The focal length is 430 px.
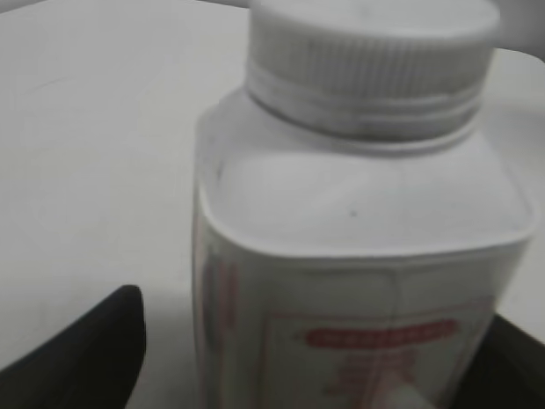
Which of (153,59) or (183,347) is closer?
(183,347)

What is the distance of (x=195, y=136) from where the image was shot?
27.8 centimetres

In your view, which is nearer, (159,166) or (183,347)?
(183,347)

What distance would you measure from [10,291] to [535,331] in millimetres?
208

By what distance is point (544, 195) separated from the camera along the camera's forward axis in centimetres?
26.6

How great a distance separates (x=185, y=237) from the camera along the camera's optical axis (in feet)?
0.661

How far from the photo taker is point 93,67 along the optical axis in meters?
0.352

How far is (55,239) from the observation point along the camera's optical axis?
19.1 centimetres

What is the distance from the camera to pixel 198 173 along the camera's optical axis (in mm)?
242

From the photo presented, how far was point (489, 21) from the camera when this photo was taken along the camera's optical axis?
0.515 m

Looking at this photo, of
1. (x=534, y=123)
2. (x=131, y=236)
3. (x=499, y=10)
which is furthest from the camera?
(x=499, y=10)

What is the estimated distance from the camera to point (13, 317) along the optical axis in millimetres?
158

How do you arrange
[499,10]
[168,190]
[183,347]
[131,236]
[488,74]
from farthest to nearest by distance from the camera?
[499,10]
[488,74]
[168,190]
[131,236]
[183,347]

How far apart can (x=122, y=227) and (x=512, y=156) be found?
0.860 ft

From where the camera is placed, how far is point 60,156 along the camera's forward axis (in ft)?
0.800

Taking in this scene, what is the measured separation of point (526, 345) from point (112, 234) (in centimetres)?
16.7

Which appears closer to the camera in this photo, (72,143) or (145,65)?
(72,143)

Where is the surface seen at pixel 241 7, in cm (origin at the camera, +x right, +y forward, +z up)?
(-4.2, 57.5, 26.5)

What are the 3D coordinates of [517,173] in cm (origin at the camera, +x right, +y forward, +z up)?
(16.1, 28.5, 2.0)

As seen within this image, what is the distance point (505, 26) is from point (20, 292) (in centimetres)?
57.7

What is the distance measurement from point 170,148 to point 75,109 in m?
0.081

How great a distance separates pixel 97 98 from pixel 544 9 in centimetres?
51.1

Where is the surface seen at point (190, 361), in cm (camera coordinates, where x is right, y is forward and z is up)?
(-2.8, 15.2, -5.4)
